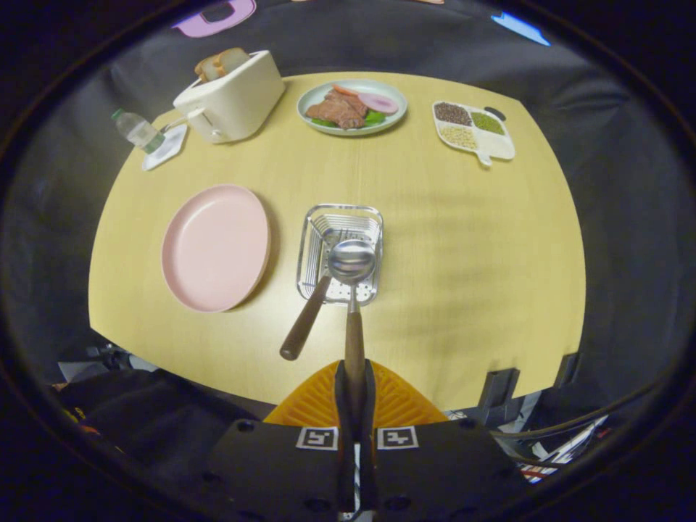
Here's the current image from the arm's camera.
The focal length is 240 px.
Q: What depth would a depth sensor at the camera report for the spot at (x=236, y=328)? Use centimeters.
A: 30.8 centimeters
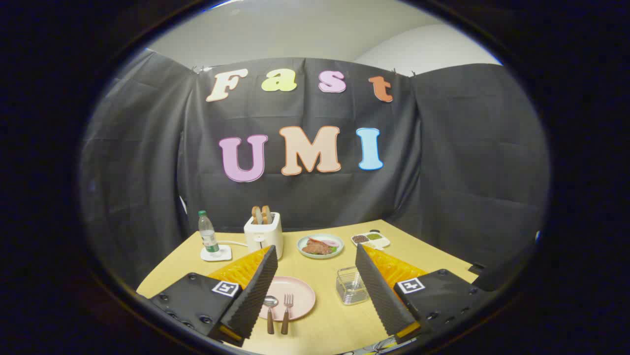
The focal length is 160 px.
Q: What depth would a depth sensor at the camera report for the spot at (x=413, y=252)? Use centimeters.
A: 55.0 centimeters
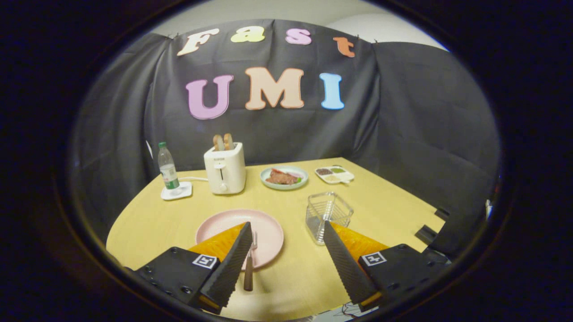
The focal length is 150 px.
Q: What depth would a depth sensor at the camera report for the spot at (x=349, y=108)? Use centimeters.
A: 89.1 centimeters
